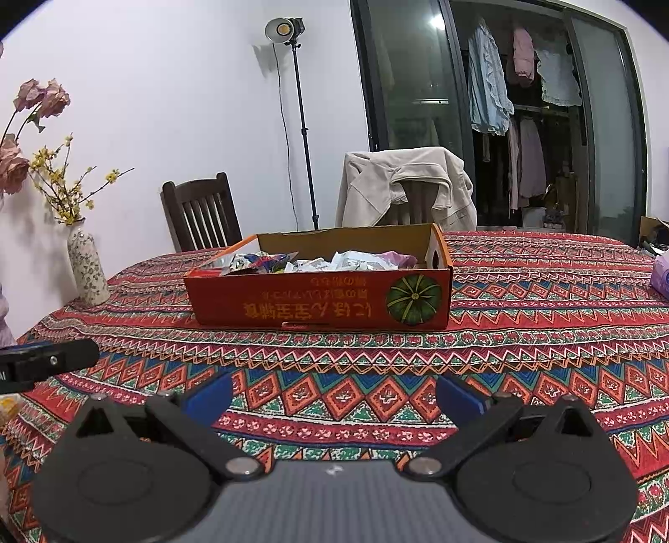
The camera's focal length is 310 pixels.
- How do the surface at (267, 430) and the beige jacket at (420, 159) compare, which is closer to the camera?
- That would be the surface at (267, 430).
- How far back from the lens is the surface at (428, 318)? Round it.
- It's about 32 centimetres away.
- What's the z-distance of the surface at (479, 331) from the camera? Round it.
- Depth: 31 centimetres.
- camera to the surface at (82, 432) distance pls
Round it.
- Depth: 6 centimetres.
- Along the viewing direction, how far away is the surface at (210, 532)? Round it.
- It's roughly 4 centimetres from the lens.
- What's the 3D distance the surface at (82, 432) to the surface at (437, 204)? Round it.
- Roughly 125 centimetres in a straight line.
